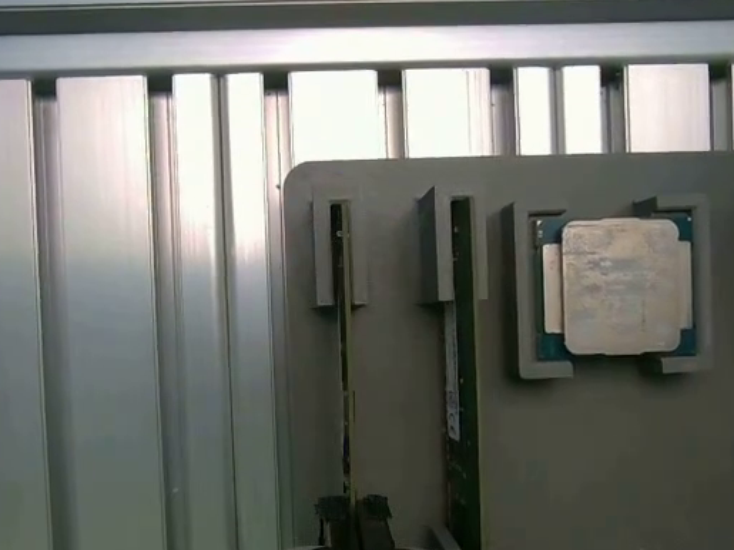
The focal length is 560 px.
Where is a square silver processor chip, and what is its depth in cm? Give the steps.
Pixel: (622, 288)
Opposite edges: (622, 218), (622, 355)
Apparent size = 355 - 218 = 137 px
Actual size ≈ 4.3 cm
Distance from the camera = focal length × actual size / apparent size = 560 × 4.3 / 137 = 17.6 cm
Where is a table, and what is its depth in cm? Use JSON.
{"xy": [77, 338], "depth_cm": 19.4}
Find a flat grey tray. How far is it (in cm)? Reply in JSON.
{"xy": [577, 463], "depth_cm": 18.9}
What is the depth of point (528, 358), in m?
0.178
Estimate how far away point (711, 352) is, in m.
0.179
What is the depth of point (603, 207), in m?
0.187
